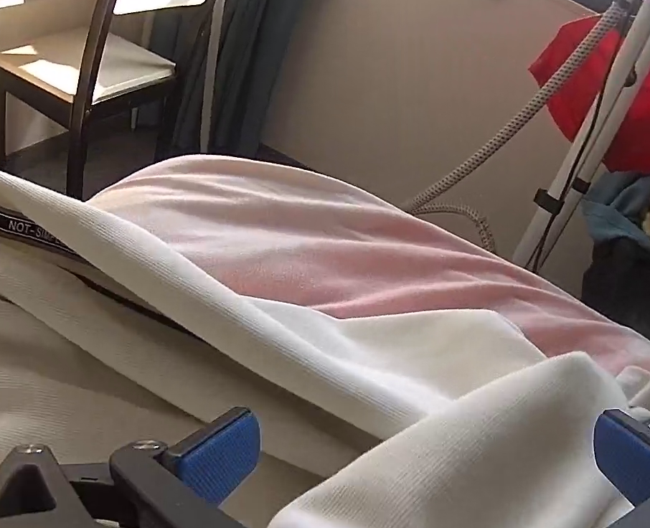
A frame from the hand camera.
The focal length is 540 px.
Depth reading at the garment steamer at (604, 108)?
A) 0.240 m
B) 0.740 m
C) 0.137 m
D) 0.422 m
B
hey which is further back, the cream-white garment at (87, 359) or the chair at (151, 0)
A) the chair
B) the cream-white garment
A
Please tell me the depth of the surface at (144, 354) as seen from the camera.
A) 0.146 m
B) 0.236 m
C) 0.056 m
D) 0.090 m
B
